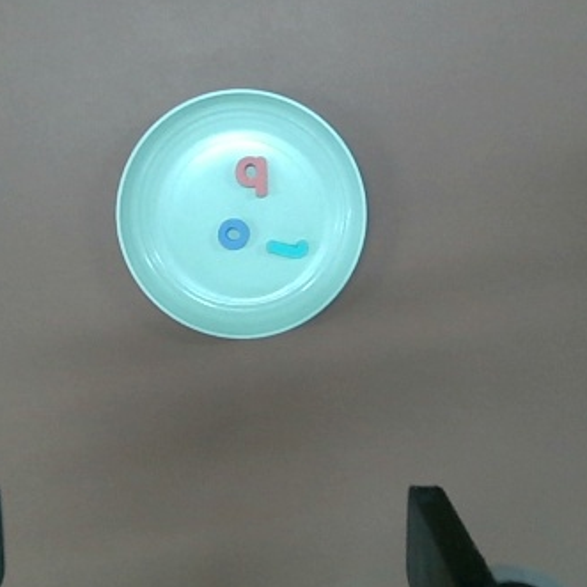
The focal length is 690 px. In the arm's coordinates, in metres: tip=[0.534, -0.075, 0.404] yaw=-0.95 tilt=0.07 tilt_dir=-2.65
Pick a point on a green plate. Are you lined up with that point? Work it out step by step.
Green plate: pixel (165, 279)
Where the gripper would land: (242, 239)
Error right in the image ≈ -0.063 m
Error up in the image ≈ -0.030 m
Image right, in the arm's axes = (cos(yaw), sin(yaw)) = (cos(-0.95), sin(-0.95)) = (0.582, -0.813)
Image up, in the arm's axes = (-sin(yaw), cos(yaw)) = (0.813, 0.582)
Move = error right · image right + error up · image up = -0.063 · (0.582, -0.813) + (-0.030) · (0.813, 0.582) = (-0.061, 0.034) m
New position = tip + move = (0.534, -0.075) + (-0.061, 0.034) = (0.473, -0.041) m
Distance to move = √((-0.061)² + 0.034²) = 0.070 m
Lined up (within 0.02 m)? 0.070 ≥ 0.02, so no
